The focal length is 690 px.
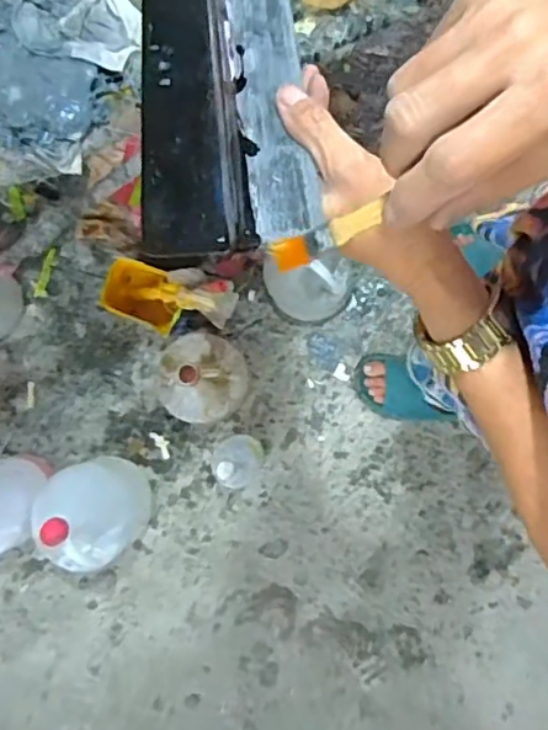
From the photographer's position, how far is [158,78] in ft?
1.211

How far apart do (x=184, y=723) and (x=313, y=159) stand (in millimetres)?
1240

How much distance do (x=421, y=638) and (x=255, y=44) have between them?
1.212 m

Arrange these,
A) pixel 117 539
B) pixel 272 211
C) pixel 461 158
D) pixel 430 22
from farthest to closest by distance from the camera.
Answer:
pixel 117 539 > pixel 430 22 > pixel 272 211 > pixel 461 158

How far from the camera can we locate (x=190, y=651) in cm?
137.8

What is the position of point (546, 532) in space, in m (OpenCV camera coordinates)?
(0.142, 0.083, 0.382)

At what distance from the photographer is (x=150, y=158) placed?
0.355m

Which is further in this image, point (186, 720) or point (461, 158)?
point (186, 720)

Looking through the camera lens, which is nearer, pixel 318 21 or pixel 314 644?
pixel 318 21

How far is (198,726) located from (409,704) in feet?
1.212

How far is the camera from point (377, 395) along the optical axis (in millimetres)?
1353

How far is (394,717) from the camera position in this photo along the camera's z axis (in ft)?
4.402

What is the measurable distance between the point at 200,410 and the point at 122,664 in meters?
0.508

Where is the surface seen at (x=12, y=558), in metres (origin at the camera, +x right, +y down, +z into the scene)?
(-0.490, 0.345, 1.402)

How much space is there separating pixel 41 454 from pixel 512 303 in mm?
1212

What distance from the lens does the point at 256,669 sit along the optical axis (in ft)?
4.464

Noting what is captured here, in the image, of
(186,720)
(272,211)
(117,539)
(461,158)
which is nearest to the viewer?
(461,158)

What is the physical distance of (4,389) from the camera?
4.644ft

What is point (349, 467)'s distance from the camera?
4.527ft

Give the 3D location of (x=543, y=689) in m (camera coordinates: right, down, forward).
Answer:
(0.480, 0.556, 1.351)

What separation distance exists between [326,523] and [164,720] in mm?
434

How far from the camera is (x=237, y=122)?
0.354 meters

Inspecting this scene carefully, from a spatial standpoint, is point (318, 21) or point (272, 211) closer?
point (272, 211)
